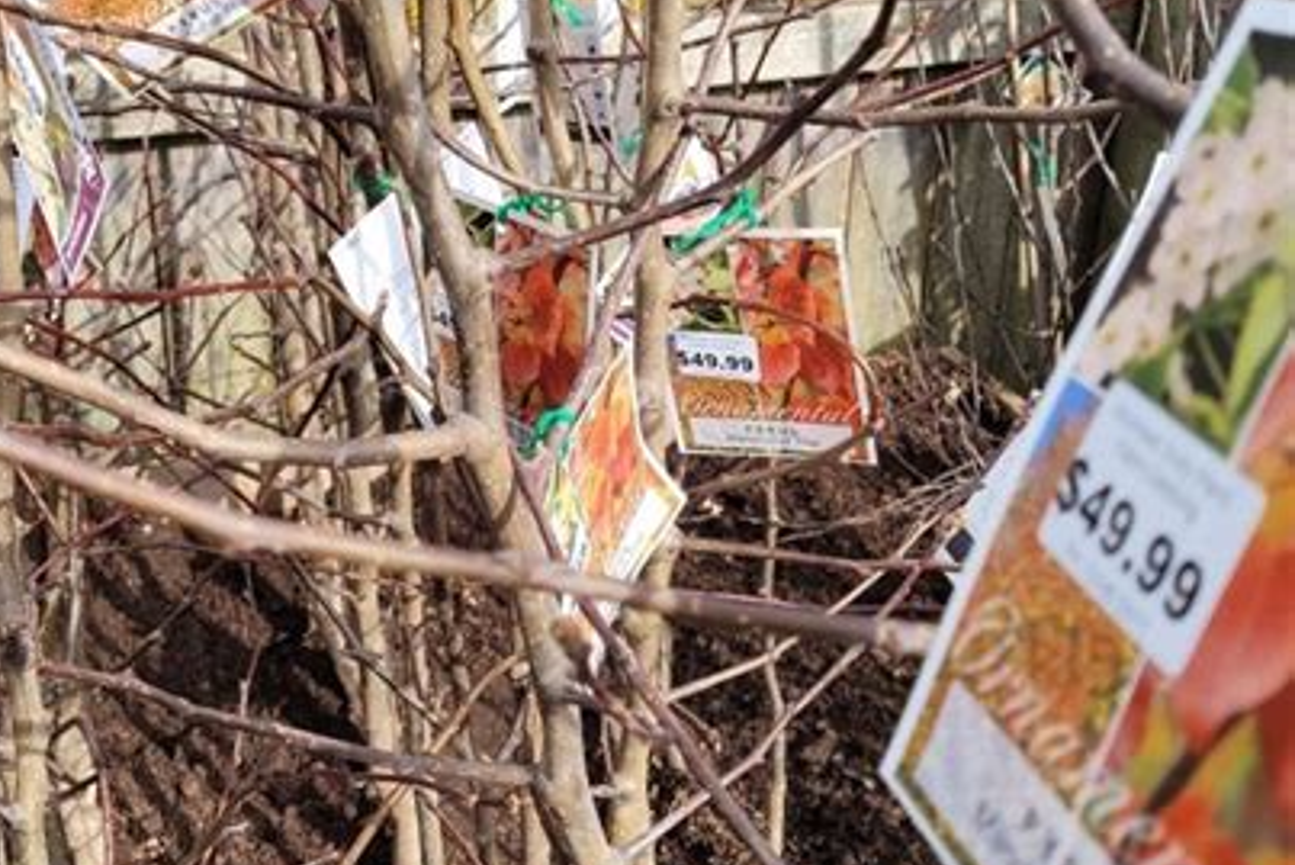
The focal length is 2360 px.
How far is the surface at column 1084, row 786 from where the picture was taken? 624mm
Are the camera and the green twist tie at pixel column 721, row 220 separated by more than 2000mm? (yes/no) No
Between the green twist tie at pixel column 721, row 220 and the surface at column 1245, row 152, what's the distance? 442mm
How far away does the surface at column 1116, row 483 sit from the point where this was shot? 636mm
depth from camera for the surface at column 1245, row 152 624mm
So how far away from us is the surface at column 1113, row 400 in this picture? 644mm
